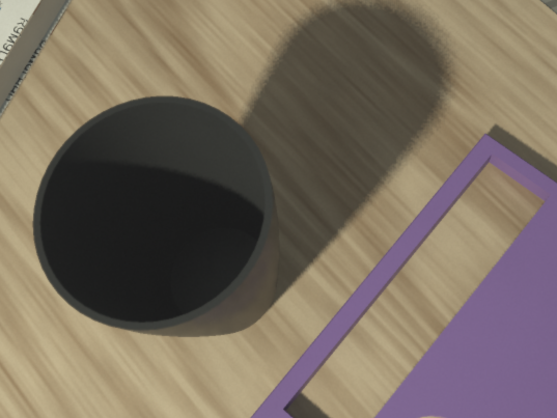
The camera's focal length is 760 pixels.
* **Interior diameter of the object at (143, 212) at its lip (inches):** 2.3 inches
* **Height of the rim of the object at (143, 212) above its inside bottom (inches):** 3.4 inches
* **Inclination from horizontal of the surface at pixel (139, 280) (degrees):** 82°
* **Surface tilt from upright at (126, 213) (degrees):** 8°
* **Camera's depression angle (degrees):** 71°
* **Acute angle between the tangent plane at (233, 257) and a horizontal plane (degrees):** 0°
